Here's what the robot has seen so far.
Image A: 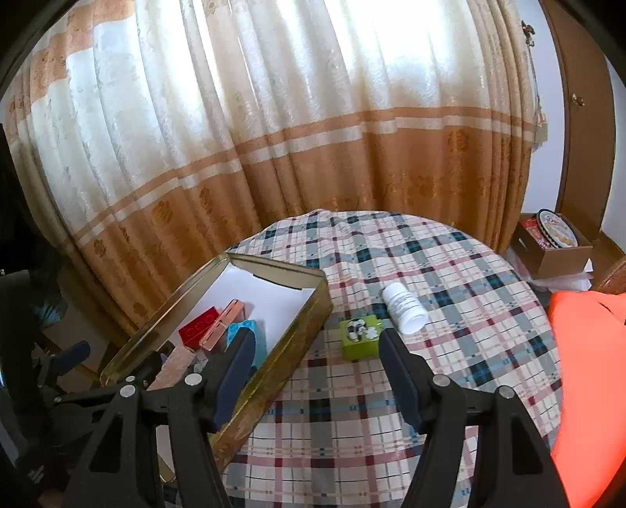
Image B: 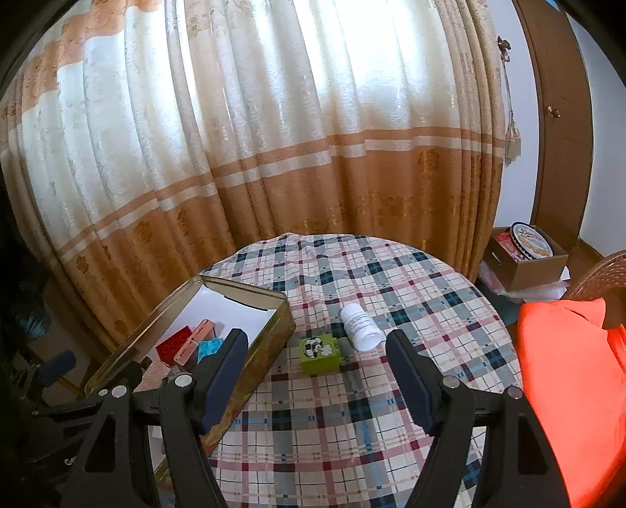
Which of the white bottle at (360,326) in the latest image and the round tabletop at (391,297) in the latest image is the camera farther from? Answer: the round tabletop
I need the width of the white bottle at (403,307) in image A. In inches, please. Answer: 1.4 in
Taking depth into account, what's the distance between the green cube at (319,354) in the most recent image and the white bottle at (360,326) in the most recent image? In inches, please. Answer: 2.1 in
